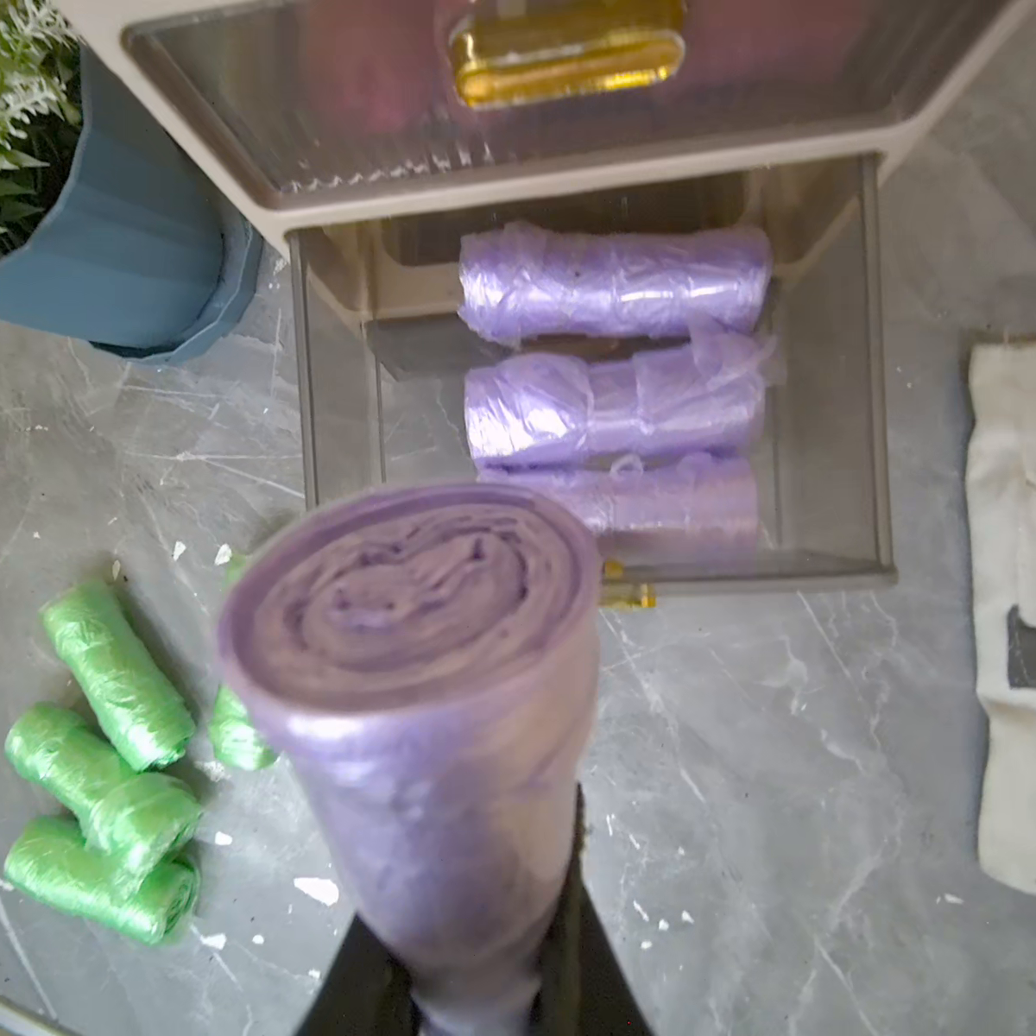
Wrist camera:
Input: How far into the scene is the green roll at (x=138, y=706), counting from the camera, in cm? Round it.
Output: 33
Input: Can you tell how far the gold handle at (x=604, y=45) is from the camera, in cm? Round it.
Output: 12
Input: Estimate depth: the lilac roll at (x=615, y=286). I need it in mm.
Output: 211
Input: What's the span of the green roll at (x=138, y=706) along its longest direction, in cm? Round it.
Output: 11
